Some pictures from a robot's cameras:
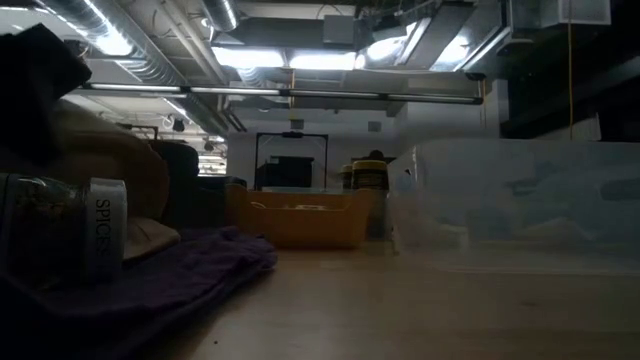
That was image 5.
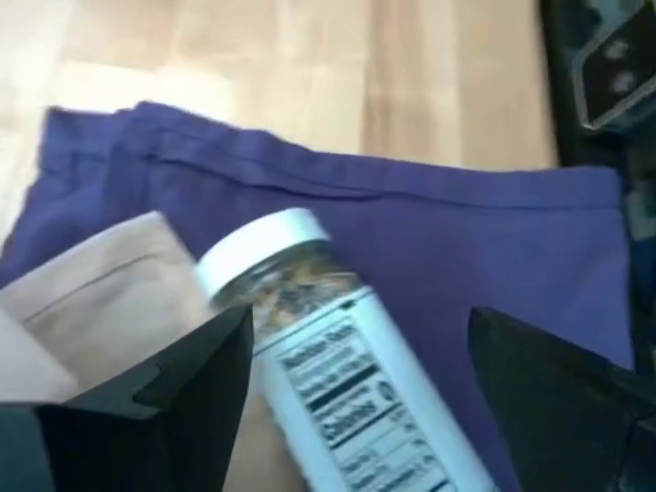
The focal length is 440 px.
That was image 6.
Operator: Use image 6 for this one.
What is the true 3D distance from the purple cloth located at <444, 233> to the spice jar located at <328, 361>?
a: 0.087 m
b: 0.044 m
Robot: a: 0.087 m
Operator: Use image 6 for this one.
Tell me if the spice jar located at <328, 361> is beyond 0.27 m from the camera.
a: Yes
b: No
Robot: b: No
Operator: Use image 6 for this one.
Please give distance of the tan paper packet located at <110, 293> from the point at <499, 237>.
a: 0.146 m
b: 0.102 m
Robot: a: 0.146 m
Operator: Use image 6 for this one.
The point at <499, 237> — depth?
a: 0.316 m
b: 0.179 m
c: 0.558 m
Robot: b: 0.179 m
